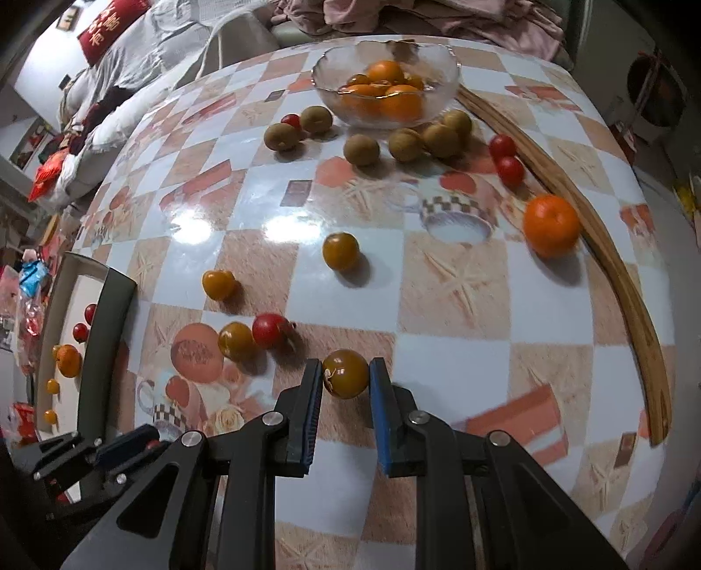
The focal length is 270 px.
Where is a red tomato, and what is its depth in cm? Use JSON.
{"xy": [270, 330], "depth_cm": 13.9}
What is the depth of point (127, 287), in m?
0.19
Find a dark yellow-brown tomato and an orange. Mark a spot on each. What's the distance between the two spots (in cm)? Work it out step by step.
Dark yellow-brown tomato: pixel (346, 374), depth ≈ 11.4 cm
Orange: pixel (551, 225), depth ≈ 11.3 cm
Gap in the image plane ≈ 13.6 cm
Depth gap = 11.4 - 11.3 = 0.1 cm
Distance = √(gap in the image plane² + depth gap²) = √(13.6² + 0.1²) = 13.6 cm
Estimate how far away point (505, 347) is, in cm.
12.8
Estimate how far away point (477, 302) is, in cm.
13.8
